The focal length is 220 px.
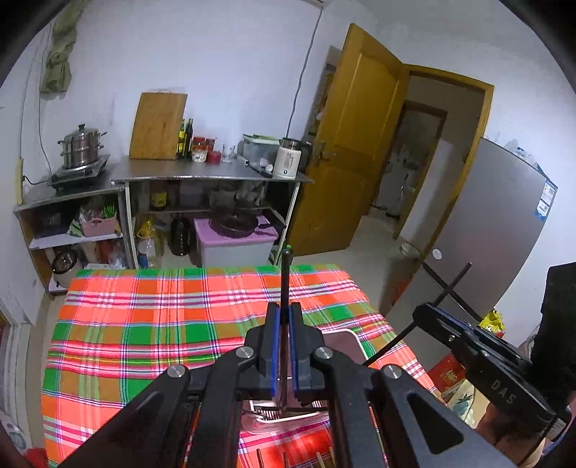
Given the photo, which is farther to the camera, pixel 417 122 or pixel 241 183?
pixel 417 122

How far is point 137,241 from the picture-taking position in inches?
46.74

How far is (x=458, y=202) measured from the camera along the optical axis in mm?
828

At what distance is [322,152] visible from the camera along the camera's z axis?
1398 mm

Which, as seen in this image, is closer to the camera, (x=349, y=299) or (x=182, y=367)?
(x=182, y=367)

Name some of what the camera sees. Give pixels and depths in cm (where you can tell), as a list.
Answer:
- yellow door (353, 144): 149.6 cm
- pink-white divided tray (351, 342): 27.5 cm
- black chopstick (285, 277)
- steel counter (202, 175): 103.4 cm
- grey fridge (497, 230)
- plaid tablecloth (144, 324): 33.4 cm

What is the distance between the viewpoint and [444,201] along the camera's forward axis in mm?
2217

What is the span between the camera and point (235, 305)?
0.450 metres

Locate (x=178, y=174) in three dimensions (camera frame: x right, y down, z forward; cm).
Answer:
(-54.0, -38.6, 96.8)

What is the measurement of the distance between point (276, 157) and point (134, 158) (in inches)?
36.68

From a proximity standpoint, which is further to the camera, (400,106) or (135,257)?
(400,106)

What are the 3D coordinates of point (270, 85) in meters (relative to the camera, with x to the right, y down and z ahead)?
(-0.111, -1.190, 1.257)

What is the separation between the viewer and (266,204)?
1.681 meters

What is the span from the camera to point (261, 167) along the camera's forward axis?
53.01 inches

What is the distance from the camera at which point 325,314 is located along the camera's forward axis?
47.2 centimetres

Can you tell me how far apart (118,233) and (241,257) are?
798mm

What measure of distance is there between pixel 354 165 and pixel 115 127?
5.845ft

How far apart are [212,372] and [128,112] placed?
5.142ft
